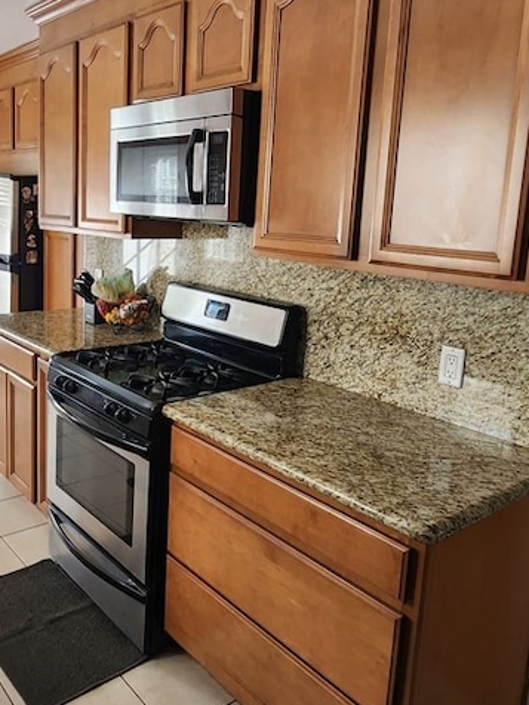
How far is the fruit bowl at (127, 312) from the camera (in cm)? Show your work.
Edges: (98, 313), (153, 307)
True size ≈ 26.2 cm
Size in pixels = sqrt((153 - 98)^2 + (313 - 307)^2) = 55 px
Focal length ≈ 640 px
Distance = focal length * true size / size in pixels = 640 * 26.2 / 55 = 304.9 cm
